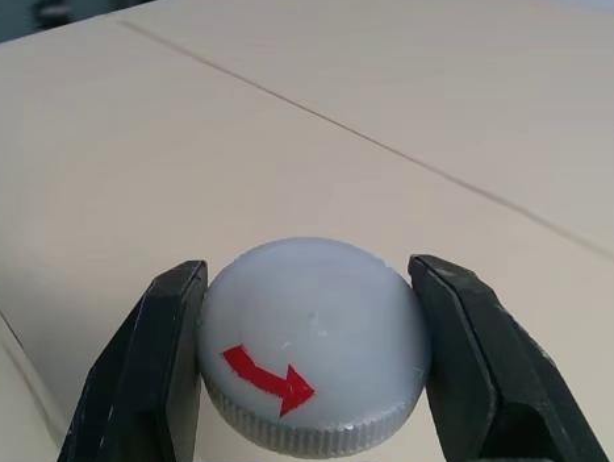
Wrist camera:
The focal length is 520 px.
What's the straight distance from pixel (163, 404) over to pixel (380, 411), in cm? I'd say 4.5 cm.
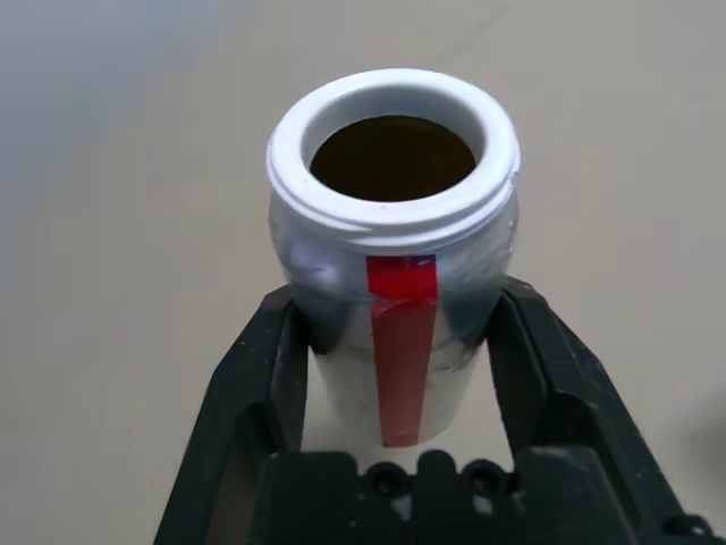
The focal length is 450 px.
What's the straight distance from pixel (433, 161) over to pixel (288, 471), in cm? I'd say 6.9 cm.
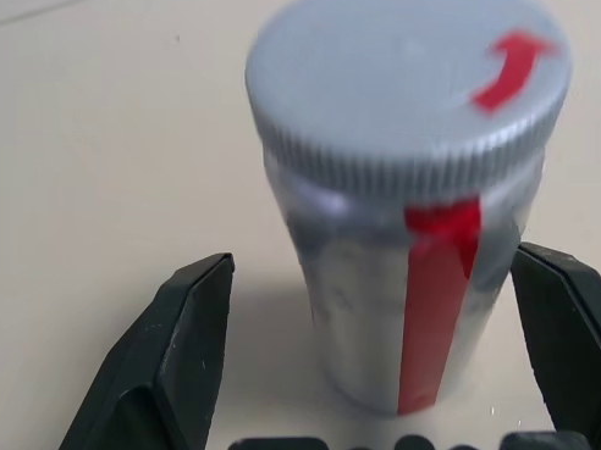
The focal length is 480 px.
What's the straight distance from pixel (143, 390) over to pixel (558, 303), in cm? I'd say 7.9 cm.
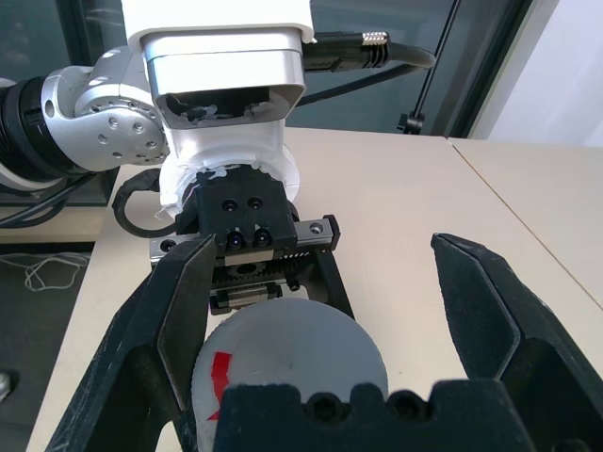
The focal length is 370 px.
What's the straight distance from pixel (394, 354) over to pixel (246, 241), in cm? I'd say 27.5 cm.
